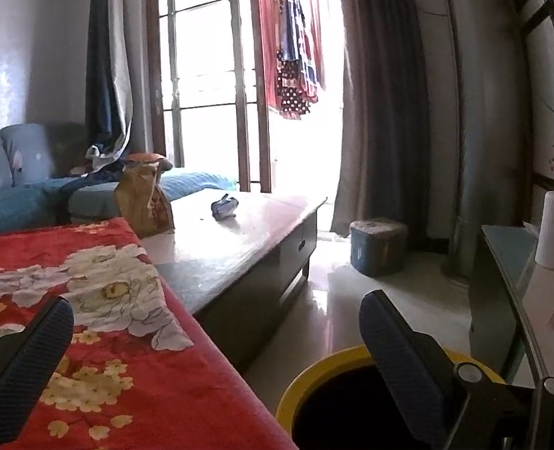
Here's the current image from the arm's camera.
Input: Tell me how far into the scene the spot at [390, 65] sits, measured from the camera. Measure in cm.
Output: Approx. 177.9 centimetres
Input: Is the paper bag located at [143, 201] nearer the camera than the bin located at [378, 447], or is it the reverse?
Output: The bin
Input: Give me the range from the camera to the low table located at [246, 241]. Measure in cm.
Output: Approx. 113.9 centimetres
Input: For this image, determine the depth of the spot at [169, 222]. Measure in cm.
Output: Approx. 122.6 centimetres
